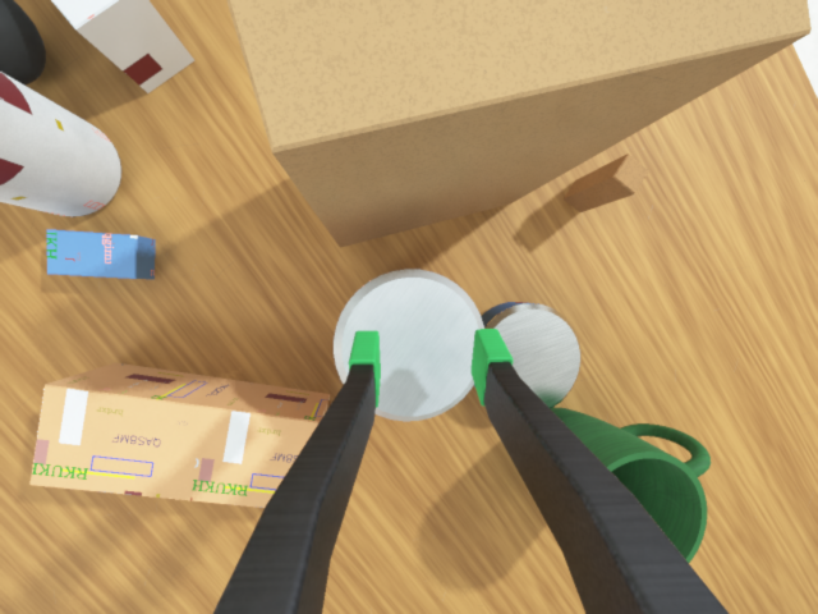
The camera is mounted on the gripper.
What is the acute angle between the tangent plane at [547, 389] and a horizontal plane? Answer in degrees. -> 0°.
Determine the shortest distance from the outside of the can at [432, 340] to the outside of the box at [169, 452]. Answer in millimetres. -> 39 mm.
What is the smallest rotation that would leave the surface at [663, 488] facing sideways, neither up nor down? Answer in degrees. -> 1°.
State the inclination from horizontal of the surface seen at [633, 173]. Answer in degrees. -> 0°.
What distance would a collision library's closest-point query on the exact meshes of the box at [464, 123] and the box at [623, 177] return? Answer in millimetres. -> 45 mm.
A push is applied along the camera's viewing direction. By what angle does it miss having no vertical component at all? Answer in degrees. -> 82°.
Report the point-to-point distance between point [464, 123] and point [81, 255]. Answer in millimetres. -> 263 mm.
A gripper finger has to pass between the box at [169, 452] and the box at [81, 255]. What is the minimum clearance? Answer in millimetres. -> 62 mm.
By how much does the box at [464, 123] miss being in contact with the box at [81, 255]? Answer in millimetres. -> 125 mm.
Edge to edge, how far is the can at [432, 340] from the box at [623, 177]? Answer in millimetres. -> 136 mm.
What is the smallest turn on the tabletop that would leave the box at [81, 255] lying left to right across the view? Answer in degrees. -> 3°.
